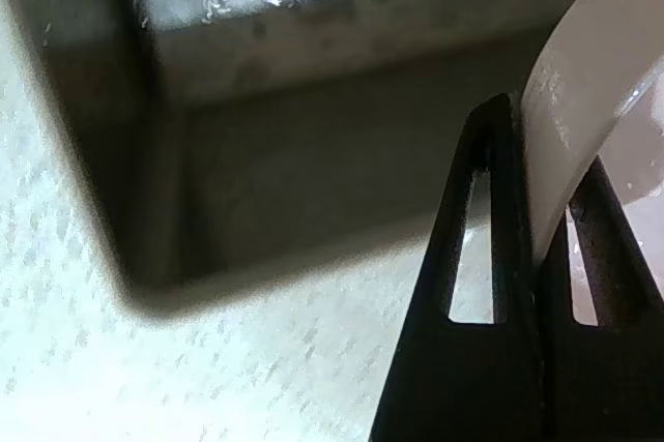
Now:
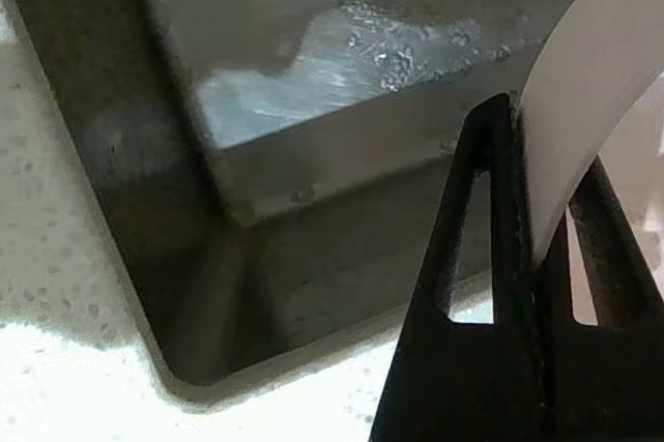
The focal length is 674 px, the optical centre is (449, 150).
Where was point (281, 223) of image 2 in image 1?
[212, 107]
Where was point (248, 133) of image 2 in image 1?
[186, 12]
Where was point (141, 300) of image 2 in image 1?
[104, 208]
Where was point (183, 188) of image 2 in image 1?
[123, 72]
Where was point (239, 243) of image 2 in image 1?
[170, 124]
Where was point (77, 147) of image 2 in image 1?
[50, 61]
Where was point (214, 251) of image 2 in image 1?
[149, 134]
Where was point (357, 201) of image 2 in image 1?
[291, 95]
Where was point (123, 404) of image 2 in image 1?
[82, 297]
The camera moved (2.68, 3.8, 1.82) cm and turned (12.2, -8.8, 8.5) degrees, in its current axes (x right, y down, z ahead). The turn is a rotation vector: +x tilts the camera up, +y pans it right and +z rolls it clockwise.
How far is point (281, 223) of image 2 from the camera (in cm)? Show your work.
In image 1: (212, 107)
Lens distortion: small
With the camera's turn undone = (212, 107) rotated by (-12.2, 8.8, -8.5) degrees = (328, 277)
Parallax in y = 277 − 223 = 54 px
Pixels from centre = 277 − 150 = 127 px
Depth = (focal length × move down − pixels from centre × move ahead) ÷ parallax = (674 × 3.8 − 127 × 1.82) ÷ 54 = (2561.2 − 231.14) ÷ 54 = 2330.06 ÷ 54 = 43.1 cm
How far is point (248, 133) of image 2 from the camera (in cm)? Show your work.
In image 1: (186, 12)
Lens distortion: small
With the camera's turn undone = (186, 12) rotated by (-12.2, 8.8, -8.5) degrees = (296, 190)
Parallax in y = 190 − 133 = 57 px
Pixels from centre = 190 − 150 = 40 px
Depth = (focal length × move down − pixels from centre × move ahead) ÷ parallax = (674 × 3.8 − 40 × 1.82) ÷ 57 = (2561.2 − 72.8) ÷ 57 = 2488.4 ÷ 57 = 43.7 cm
